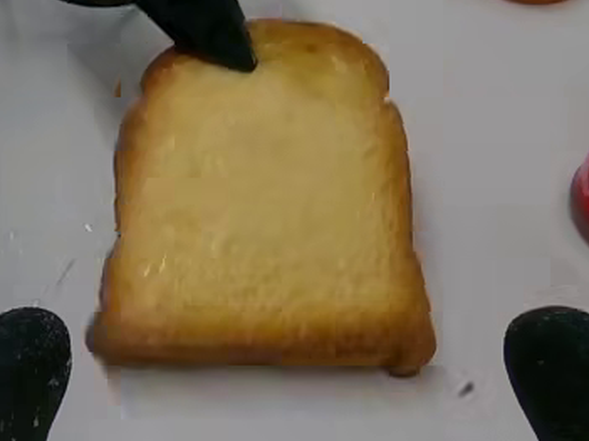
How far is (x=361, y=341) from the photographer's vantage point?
221 mm

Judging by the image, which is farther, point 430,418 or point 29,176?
point 29,176

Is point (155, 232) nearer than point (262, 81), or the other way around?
point (155, 232)

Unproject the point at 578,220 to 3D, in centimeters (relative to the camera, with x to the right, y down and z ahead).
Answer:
(11.2, 0.1, 27.7)

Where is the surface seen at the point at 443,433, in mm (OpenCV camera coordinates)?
(49, 70, 217)

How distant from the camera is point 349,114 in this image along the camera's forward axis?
281 millimetres

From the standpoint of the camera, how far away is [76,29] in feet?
1.149

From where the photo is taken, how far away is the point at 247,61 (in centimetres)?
29.2

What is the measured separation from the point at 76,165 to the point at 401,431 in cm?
17.7

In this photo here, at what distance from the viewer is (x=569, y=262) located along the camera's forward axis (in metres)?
0.263

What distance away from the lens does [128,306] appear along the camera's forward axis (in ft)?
0.726

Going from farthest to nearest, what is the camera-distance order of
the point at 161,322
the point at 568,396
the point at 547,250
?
the point at 547,250, the point at 161,322, the point at 568,396

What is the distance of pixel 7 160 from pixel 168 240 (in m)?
0.107

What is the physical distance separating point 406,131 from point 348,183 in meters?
0.065

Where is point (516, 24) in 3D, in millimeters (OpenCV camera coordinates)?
(111, -99, 360)

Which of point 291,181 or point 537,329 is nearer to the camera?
point 537,329

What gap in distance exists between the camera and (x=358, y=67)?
0.299m

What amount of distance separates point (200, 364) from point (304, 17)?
0.681 ft

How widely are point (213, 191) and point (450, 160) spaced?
10.9cm

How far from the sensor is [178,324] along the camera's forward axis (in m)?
0.218

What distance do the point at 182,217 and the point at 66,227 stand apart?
59mm

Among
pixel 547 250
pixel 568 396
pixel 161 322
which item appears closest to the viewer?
pixel 568 396

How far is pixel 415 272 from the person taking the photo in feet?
0.786
